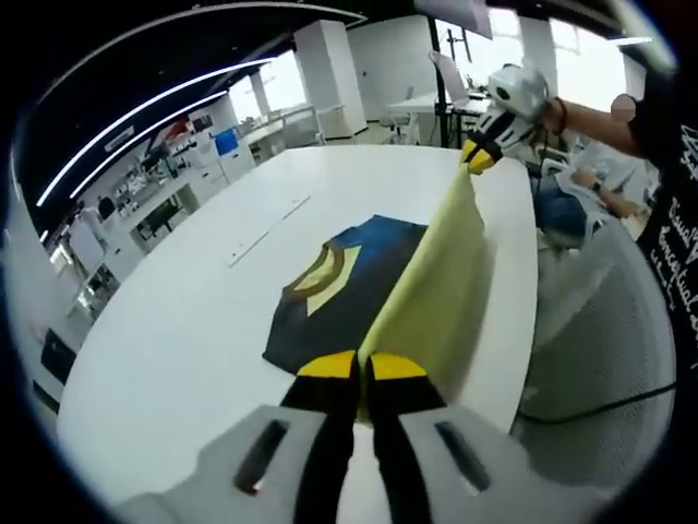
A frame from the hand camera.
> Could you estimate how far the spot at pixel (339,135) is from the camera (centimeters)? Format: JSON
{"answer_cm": 380.8}
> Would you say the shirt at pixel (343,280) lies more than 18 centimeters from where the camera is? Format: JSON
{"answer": true}
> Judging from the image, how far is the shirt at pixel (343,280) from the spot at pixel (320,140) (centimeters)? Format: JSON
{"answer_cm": 240.6}
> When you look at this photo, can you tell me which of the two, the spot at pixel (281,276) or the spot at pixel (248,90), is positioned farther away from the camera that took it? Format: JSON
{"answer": "spot at pixel (248,90)"}
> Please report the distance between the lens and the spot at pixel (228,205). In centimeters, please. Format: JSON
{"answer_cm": 76.1}
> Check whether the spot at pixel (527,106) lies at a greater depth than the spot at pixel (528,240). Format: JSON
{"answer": false}
